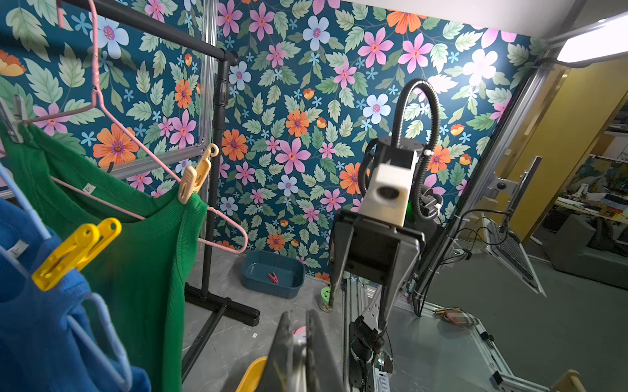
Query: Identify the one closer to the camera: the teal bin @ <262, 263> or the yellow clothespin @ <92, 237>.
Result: Pretty sure it's the yellow clothespin.
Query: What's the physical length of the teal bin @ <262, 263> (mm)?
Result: 262 millimetres or so.
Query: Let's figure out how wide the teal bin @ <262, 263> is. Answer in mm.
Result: Just about 173 millimetres.
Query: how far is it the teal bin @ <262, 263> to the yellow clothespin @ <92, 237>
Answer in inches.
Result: Somewhere around 34.7 inches.
